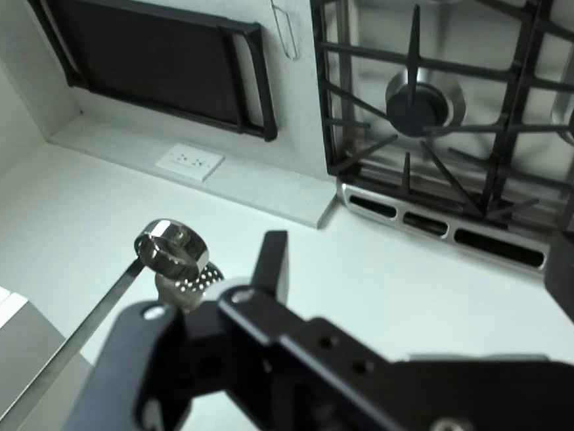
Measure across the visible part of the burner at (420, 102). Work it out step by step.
True span ≈ 10.8 cm
Edges: (387, 104), (464, 101)
Apparent span = sqrt((464 - 387)^2 + (104 - 101)^2) = 77 px
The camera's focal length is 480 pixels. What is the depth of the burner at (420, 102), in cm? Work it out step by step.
Depth = focal length * true span / apparent span = 480 * 10.8 / 77 = 67.3 cm
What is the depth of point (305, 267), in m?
0.815
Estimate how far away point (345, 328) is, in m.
0.739
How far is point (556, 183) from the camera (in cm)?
67.1
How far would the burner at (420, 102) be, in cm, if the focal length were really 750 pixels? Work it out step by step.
Depth = focal length * true span / apparent span = 750 * 10.8 / 77 = 105.2 cm
